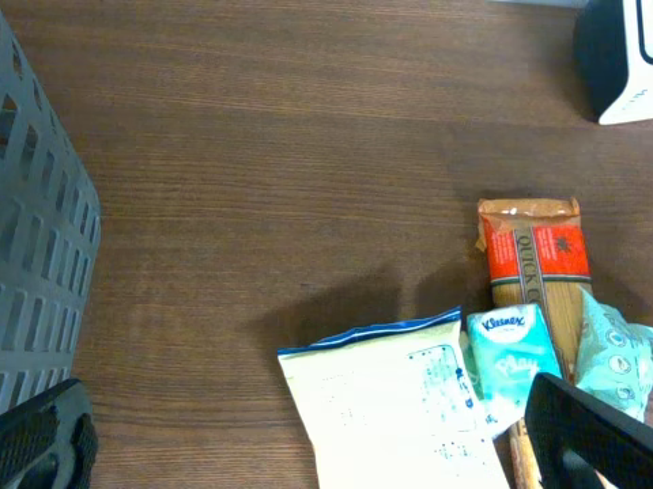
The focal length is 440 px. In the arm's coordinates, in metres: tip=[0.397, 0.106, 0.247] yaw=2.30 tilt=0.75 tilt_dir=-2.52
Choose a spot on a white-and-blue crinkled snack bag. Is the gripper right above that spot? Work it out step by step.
White-and-blue crinkled snack bag: pixel (616, 359)
Going straight down, the gripper lands at: (277, 382)
Gap right in the picture ≈ 0.239 m
Gap up in the picture ≈ 0.017 m
Picture right, in the arm's axes = (cos(yaw), sin(yaw)) = (cos(2.30), sin(2.30)) = (-0.666, 0.746)
Picture up, in the arm's axes = (-sin(yaw), cos(yaw)) = (-0.746, -0.666)
Move = gap right * picture right + gap up * picture up = 0.239 * (-0.666, 0.746) + 0.017 * (-0.746, -0.666) = (-0.172, 0.167) m
Goal = tip + move = (0.397, 0.106) + (-0.172, 0.167) = (0.225, 0.273) m
Length of the move = sqrt((-0.172)^2 + 0.167^2) = 0.240 m
Lined up (within 0.02 m)? 0.240 >= 0.02, so no
